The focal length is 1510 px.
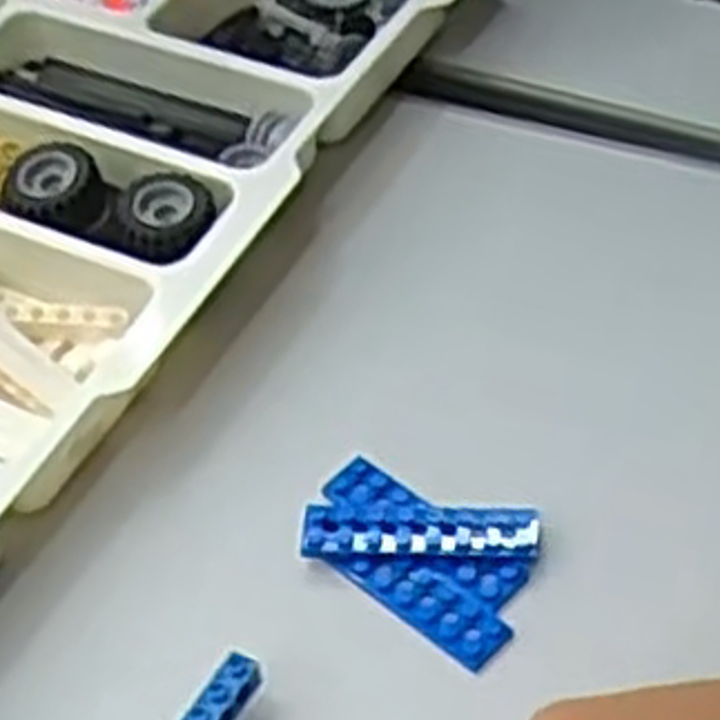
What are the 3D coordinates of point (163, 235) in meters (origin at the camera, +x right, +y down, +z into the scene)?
(-0.057, -0.036, 0.450)

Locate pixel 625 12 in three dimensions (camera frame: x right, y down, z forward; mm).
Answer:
(101, -130, 584)

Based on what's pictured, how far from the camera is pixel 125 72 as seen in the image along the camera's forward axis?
526mm

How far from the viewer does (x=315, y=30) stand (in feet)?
1.812

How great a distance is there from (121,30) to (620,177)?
174 millimetres

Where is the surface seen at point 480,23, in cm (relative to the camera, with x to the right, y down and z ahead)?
(4.5, -12.3, 57.3)

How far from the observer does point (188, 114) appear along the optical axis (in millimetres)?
517

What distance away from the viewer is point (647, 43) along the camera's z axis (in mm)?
582

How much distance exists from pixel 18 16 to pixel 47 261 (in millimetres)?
116

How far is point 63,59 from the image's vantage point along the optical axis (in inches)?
21.12

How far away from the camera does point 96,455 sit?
0.436m

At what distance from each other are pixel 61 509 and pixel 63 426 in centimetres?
2.7

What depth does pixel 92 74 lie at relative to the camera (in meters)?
0.533

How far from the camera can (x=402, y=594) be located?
39.6 cm

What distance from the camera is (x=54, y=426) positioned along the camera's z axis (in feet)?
1.387
